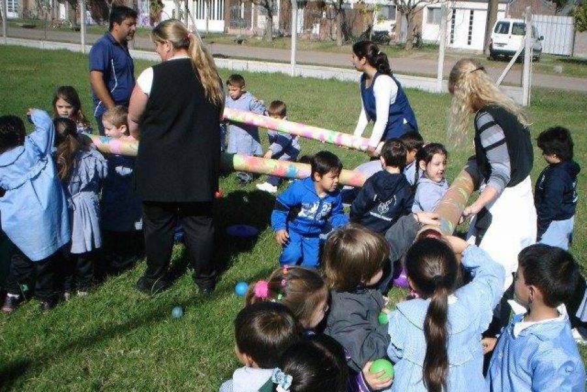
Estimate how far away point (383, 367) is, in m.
3.323
